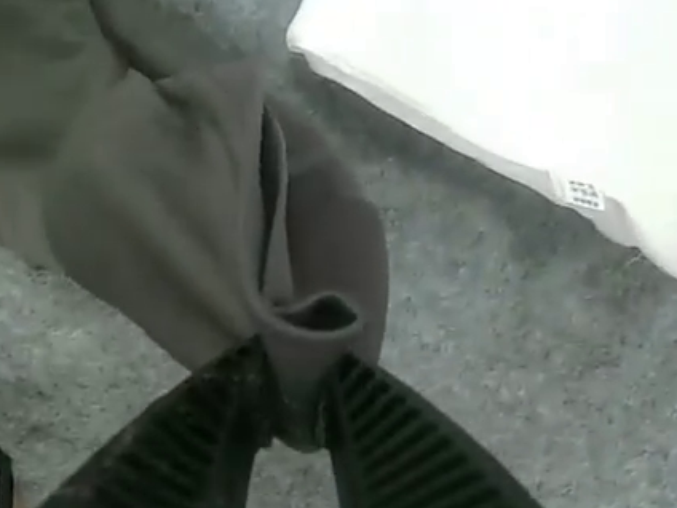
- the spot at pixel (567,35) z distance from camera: 0.22 m
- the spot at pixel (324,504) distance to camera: 0.29 m
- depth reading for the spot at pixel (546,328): 0.28 m
